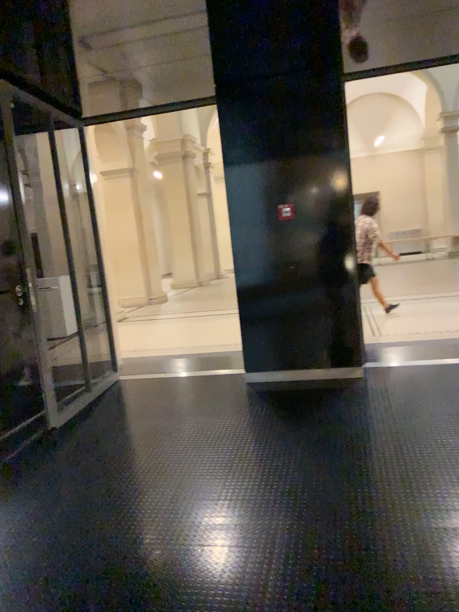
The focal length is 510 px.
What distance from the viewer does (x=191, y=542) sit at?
239 cm

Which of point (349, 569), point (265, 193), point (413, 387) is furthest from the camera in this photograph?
point (265, 193)

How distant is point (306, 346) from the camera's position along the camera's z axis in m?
4.40

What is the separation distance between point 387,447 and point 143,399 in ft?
6.90

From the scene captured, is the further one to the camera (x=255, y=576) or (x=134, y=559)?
(x=134, y=559)

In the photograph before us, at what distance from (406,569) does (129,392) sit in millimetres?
2954

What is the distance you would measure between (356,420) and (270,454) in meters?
0.72

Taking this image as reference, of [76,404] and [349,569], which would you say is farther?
[76,404]

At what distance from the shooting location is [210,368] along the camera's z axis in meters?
4.98

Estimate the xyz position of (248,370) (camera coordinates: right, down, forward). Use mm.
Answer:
(163, 595, 4559)

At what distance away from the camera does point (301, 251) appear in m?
4.30

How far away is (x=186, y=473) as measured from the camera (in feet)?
9.96

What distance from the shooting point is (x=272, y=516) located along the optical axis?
2.51 meters

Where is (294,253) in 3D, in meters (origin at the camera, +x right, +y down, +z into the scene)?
(0.54, -0.43, 4.33)

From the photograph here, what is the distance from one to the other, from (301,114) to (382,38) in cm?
91

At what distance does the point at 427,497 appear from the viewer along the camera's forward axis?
2516 millimetres

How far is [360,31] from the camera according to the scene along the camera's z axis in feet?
10.9

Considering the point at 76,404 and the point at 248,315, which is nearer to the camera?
the point at 76,404

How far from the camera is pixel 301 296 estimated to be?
4352 millimetres

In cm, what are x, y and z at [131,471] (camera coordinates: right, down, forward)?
(-61, 104, 316)

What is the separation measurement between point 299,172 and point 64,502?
2.99 meters

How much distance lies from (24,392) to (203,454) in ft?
5.20

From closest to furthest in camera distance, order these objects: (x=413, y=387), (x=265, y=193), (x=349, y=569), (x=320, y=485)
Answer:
1. (x=349, y=569)
2. (x=320, y=485)
3. (x=413, y=387)
4. (x=265, y=193)
